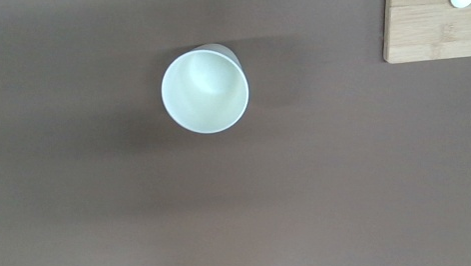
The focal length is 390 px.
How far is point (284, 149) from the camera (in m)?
0.455
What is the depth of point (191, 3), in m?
0.378
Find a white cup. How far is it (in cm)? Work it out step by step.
Location: (212, 98)
Edge pixels: (165, 108), (243, 74)
Apparent size = sqrt((243 - 165)**2 + (108 - 74)**2) = 85 px
Actual size ~ 8.0 cm
Depth = focal length * actual size / apparent size = 390 * 8.0 / 85 = 36.7 cm
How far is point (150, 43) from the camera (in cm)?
39.6
